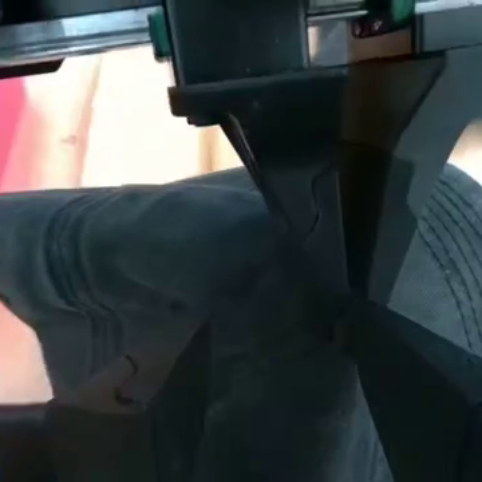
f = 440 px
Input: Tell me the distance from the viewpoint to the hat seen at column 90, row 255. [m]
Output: ~0.132 m
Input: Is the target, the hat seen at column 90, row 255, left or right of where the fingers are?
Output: left
